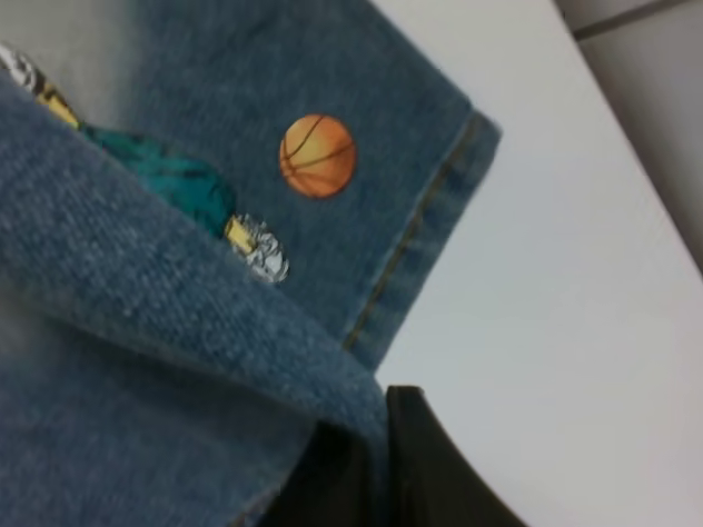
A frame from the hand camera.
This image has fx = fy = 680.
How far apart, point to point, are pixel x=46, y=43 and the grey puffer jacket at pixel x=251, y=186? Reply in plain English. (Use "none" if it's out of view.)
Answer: none
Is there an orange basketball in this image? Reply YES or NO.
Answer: YES
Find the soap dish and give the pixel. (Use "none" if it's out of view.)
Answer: none
